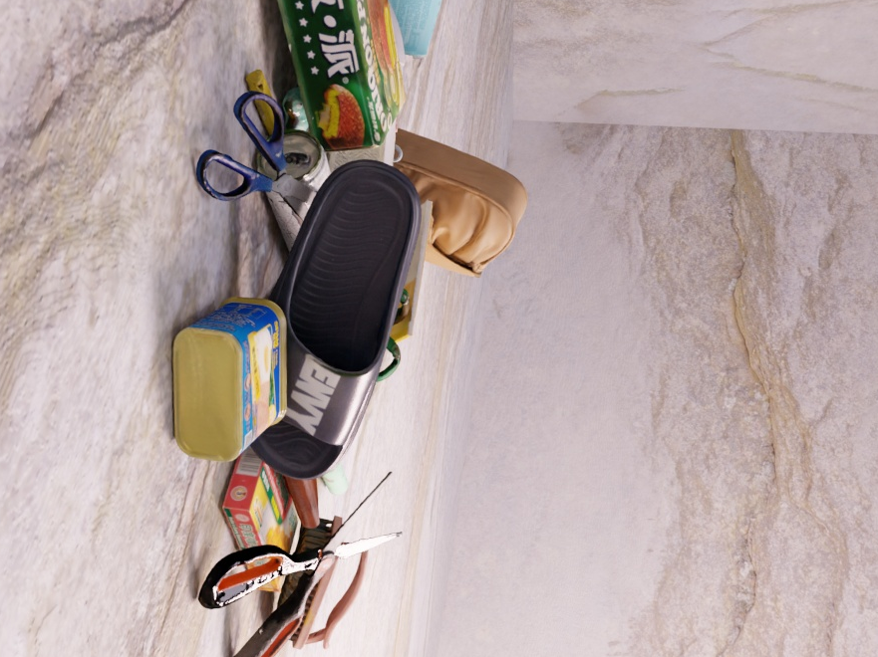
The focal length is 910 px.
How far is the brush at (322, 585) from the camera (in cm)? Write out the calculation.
Edges: (340, 517), (296, 648)
Physical span across the view ≈ 13.6 cm
Span in the image = √((340 - 296)² + (648 - 517)²) = 138 px
Depth = focal length · physical span / span in the image = 910 · 13.6 / 138 = 89.7 cm
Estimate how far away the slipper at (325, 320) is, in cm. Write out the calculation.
Edges: (372, 160), (289, 477)
Physical span across the view ≈ 25.6 cm
Span in the image = √((372 - 289)² + (477 - 160)²) = 328 px
Depth = focal length · physical span / span in the image = 910 · 25.6 / 328 = 71.0 cm
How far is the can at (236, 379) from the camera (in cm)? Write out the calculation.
Edges: (228, 299), (228, 461)
Physical span across the view ≈ 11.8 cm
Span in the image = 461 - 299 = 162 px
Depth = focal length · physical span / span in the image = 910 · 11.8 / 162 = 66.3 cm
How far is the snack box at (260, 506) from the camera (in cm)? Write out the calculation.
Edges: (248, 449), (288, 551)
Physical span across the view ≈ 9.8 cm
Span in the image = √((288 - 248)² + (551 - 449)²) = 110 px
Depth = focal length · physical span / span in the image = 910 · 9.8 / 110 = 81.1 cm
